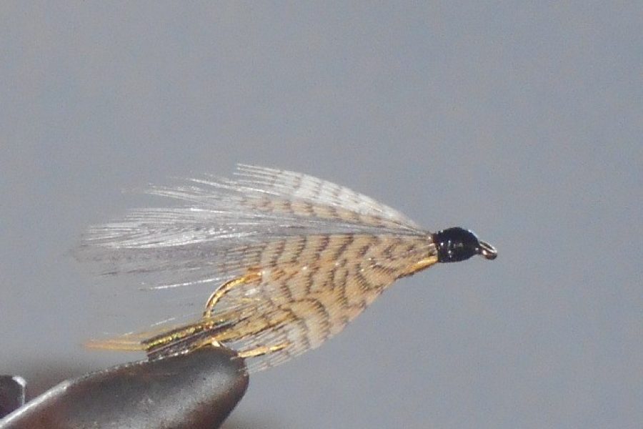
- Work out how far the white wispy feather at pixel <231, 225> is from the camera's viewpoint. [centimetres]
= 8
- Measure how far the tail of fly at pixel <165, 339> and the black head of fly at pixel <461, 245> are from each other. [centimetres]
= 2
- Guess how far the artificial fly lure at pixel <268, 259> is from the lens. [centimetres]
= 8
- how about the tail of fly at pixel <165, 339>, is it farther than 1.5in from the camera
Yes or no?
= yes
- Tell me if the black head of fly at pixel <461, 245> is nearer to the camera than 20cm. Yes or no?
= yes
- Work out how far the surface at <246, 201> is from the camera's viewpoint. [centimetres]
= 8
